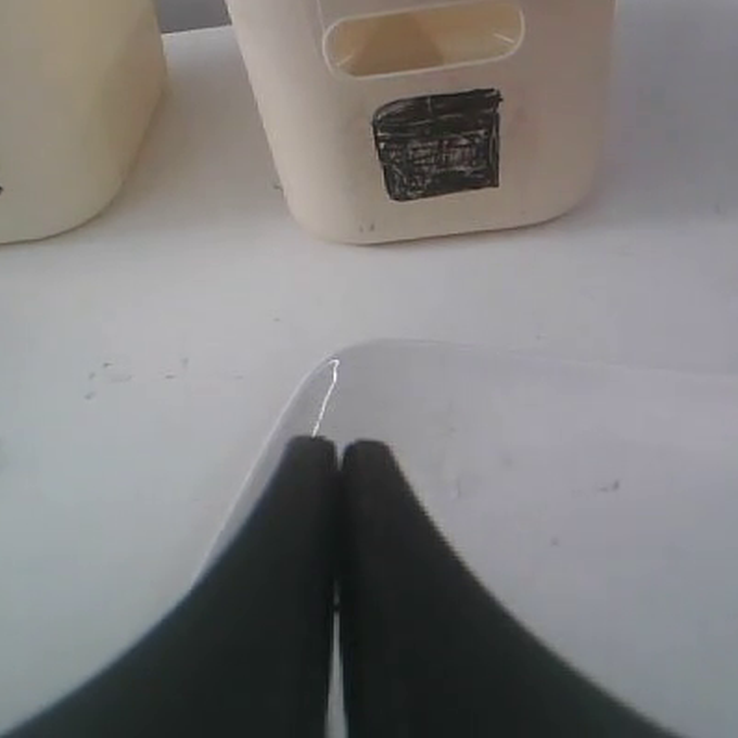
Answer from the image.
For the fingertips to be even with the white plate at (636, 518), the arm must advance 16.0 centimeters.
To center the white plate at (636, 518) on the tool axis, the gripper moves 10.5 centimeters to the right and 12.1 centimeters down.
